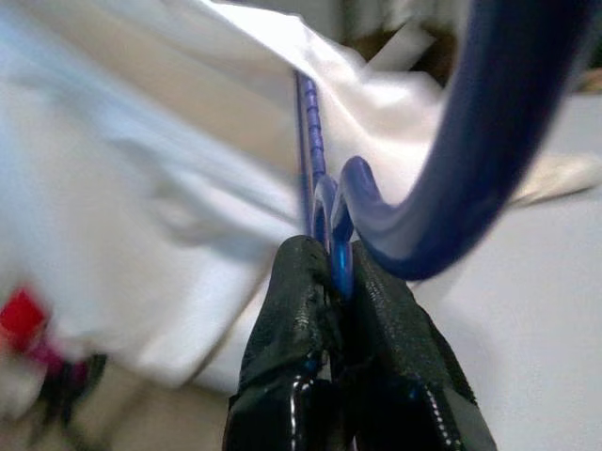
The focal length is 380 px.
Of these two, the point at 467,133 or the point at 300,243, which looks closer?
the point at 467,133

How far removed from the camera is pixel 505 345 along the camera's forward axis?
0.818 ft

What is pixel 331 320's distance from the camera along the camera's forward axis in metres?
0.065

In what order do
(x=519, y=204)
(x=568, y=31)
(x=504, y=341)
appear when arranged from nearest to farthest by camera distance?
(x=568, y=31), (x=504, y=341), (x=519, y=204)

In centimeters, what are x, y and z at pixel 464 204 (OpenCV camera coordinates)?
(2.6, -0.3, 6.1)

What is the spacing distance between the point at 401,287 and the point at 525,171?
0.029m

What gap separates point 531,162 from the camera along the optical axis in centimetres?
6.2

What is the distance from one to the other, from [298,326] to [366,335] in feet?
0.039

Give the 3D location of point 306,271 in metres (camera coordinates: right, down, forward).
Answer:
(0.001, 0.009, 0.073)

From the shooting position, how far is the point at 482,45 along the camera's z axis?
2.27 inches

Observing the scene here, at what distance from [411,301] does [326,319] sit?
0.016 metres

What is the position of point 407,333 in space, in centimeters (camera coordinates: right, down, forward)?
(1.8, 1.8, 6.3)

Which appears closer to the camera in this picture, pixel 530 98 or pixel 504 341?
pixel 530 98

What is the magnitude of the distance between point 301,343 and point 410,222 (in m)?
0.027

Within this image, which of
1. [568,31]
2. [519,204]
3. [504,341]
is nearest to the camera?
[568,31]

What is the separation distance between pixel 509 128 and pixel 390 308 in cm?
3.4

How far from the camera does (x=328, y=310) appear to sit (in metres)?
0.066

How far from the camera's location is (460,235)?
62 mm

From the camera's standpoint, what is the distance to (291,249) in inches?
3.13

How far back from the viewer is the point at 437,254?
6.3 centimetres

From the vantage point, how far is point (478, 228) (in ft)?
0.204

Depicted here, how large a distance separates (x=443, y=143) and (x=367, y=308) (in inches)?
1.21

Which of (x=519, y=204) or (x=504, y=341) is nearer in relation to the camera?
(x=504, y=341)
